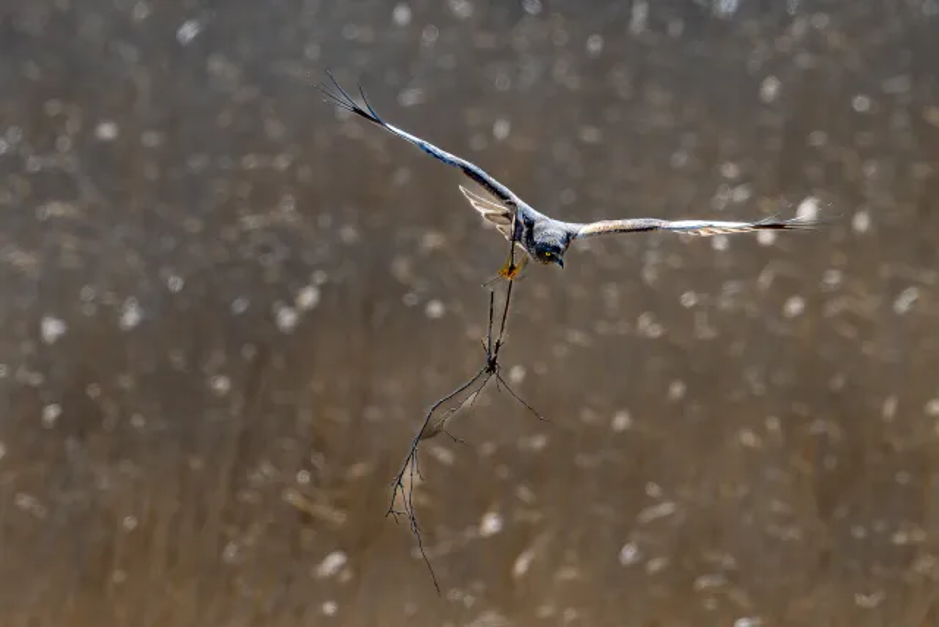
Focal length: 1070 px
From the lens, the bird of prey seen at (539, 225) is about 1.9 meters away.
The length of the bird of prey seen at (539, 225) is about 0.9 meters.
